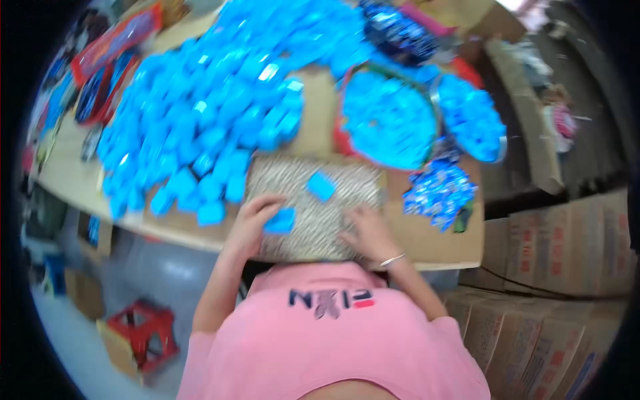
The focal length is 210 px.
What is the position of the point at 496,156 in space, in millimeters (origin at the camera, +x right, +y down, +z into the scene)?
(560, -158, 526)

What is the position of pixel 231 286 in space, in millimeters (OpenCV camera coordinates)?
(-180, 150, 310)

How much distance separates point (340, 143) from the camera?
0.472 m

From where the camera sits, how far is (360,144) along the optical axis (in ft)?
1.554

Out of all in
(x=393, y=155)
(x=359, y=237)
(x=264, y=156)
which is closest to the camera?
(x=359, y=237)

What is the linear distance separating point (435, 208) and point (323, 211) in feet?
1.039

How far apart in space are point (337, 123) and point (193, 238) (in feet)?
1.463

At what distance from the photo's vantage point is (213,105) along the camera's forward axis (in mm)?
357

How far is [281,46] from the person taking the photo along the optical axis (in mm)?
493

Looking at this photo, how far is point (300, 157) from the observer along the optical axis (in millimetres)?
446

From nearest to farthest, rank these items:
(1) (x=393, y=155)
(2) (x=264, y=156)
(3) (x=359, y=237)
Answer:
(3) (x=359, y=237), (2) (x=264, y=156), (1) (x=393, y=155)

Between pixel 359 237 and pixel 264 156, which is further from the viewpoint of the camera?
pixel 264 156

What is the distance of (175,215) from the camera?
0.380 metres

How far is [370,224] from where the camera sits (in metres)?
0.396

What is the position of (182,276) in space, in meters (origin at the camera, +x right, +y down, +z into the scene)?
(-0.927, 0.458, 0.948)

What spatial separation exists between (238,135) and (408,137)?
1.378 feet

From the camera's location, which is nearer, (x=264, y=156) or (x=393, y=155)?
(x=264, y=156)

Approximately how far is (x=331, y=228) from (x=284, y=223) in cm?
13.3

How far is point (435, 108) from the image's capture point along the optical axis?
49.8 centimetres

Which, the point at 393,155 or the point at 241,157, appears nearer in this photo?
the point at 241,157

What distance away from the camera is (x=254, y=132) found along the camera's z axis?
43.0 centimetres

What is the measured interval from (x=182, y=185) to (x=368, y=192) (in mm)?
426

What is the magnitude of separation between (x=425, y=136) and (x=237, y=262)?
21.10 inches
